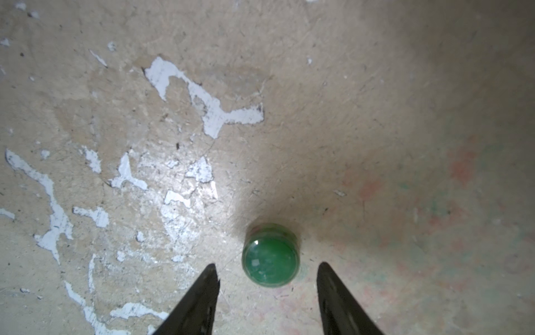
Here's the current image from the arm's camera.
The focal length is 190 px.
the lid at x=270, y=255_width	3.2 cm.
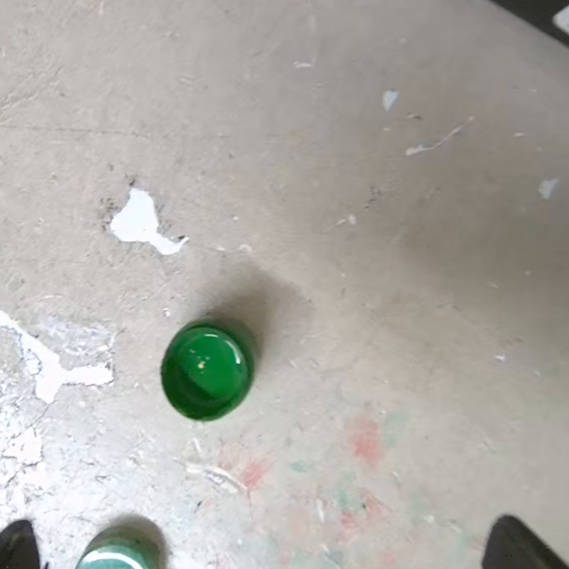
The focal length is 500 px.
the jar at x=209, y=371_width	3.2 cm.
